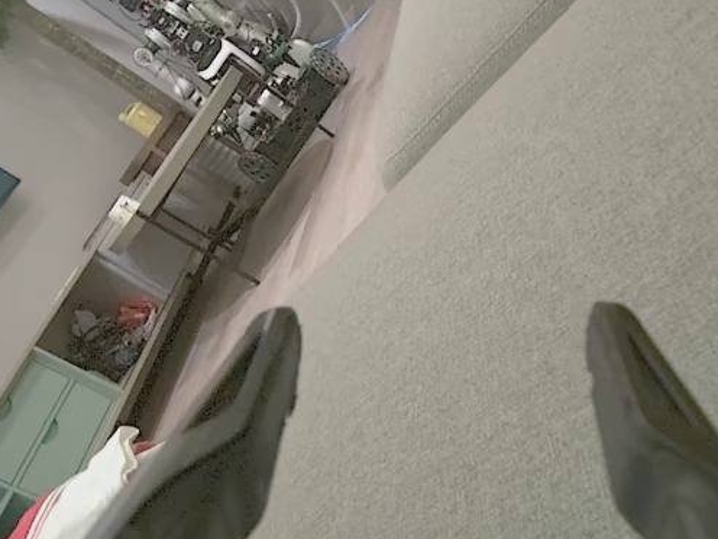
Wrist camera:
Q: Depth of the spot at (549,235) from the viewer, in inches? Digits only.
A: 11.6
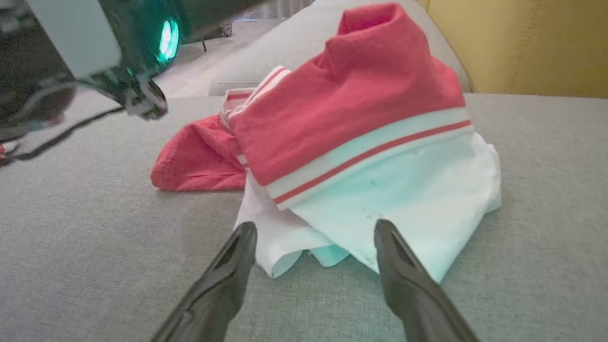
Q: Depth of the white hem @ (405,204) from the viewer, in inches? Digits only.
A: 6.9
